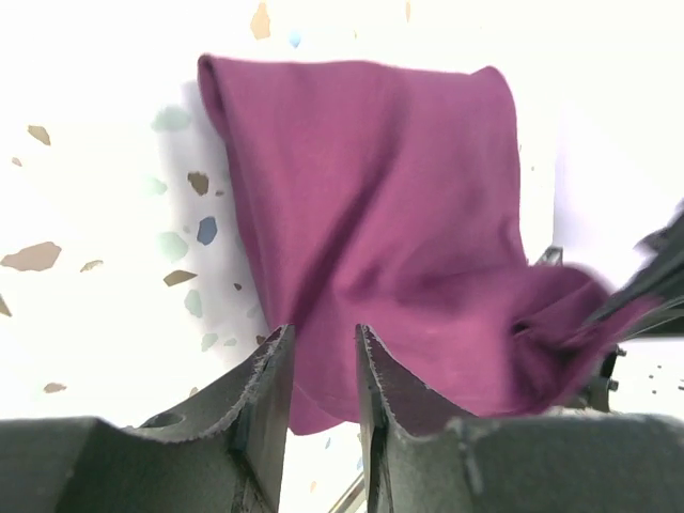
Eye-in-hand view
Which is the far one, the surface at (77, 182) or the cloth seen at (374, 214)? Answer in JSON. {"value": "cloth seen at (374, 214)"}
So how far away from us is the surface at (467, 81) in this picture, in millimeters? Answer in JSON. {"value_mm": 316}
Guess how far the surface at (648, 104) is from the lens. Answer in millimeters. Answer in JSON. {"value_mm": 617}
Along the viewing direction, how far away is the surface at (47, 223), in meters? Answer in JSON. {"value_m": 0.173}
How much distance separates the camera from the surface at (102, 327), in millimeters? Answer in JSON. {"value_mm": 195}
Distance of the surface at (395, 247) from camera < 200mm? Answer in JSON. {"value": false}
